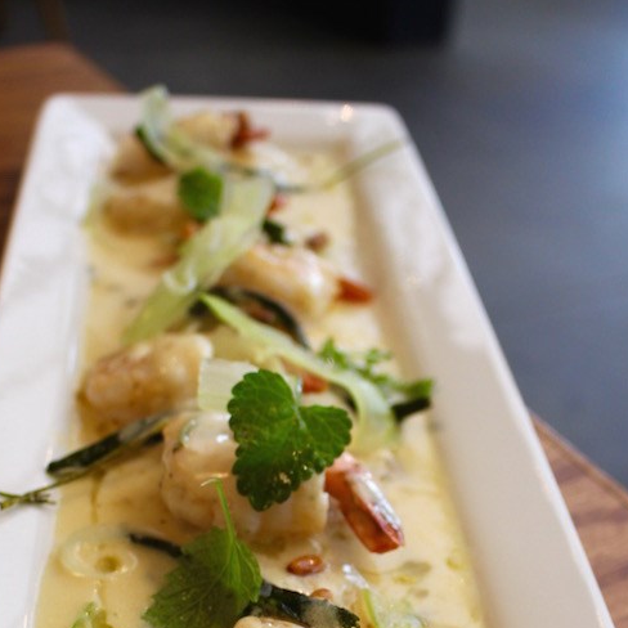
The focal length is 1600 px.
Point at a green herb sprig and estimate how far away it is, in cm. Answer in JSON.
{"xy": [88, 460], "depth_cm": 36.4}
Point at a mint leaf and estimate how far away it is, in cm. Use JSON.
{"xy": [206, 587], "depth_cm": 32.5}
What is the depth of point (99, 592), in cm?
33.1
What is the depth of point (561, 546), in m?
0.334
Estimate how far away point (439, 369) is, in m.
0.402
